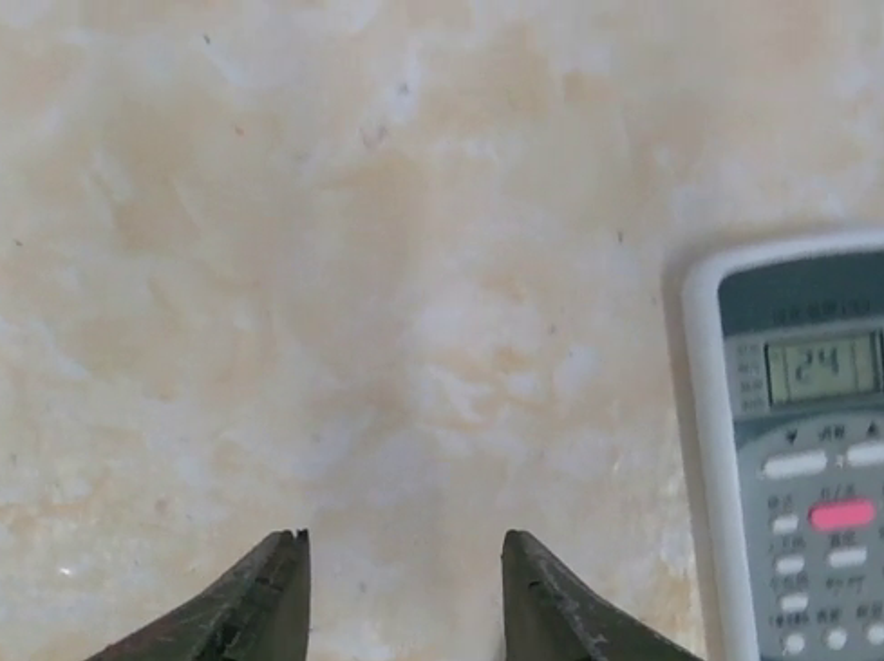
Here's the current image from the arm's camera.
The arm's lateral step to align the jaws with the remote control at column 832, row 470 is 10.0 cm to the right.
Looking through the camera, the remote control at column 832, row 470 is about 18.2 cm away.
